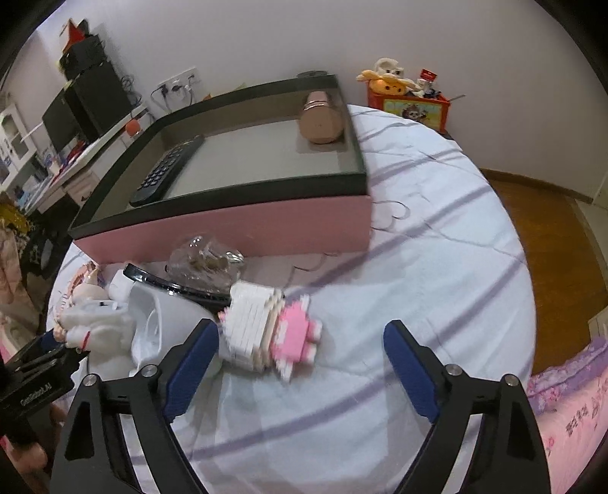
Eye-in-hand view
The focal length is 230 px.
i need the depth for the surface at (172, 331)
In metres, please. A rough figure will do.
0.10

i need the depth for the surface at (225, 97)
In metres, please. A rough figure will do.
0.25

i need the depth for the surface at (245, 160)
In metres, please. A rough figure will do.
0.23

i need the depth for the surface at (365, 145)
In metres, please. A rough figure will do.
0.21

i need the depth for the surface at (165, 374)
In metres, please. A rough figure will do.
0.07

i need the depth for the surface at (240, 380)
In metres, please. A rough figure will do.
0.11

